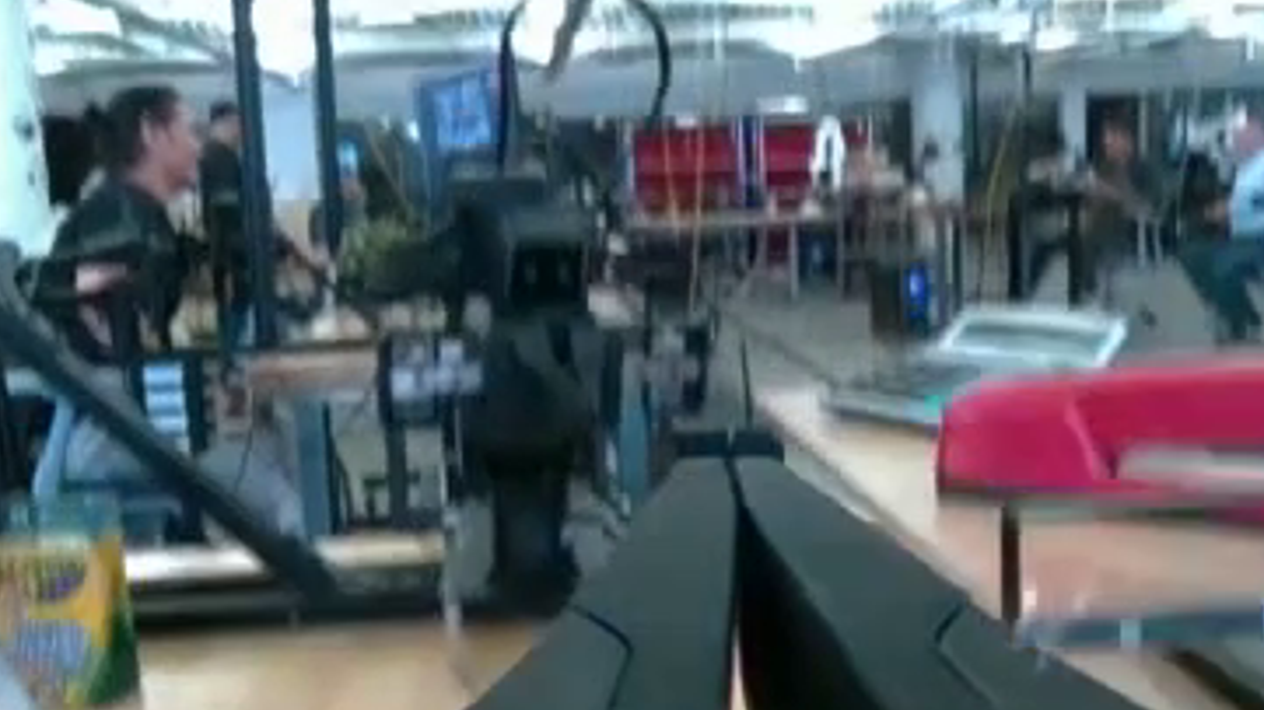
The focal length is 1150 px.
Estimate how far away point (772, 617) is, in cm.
9.4
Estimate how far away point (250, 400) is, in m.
2.190
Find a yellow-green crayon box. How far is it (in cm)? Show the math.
Location: (57, 589)
Edge pixels: (43, 501), (72, 709)
Size in pixels = √((72 − 43)² + (709 − 501)²) = 210 px
Real size ≈ 12.2 cm
Depth = focal length × real size / size in pixels = 1150 × 12.2 / 210 = 66.8 cm
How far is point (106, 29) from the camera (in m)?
4.562
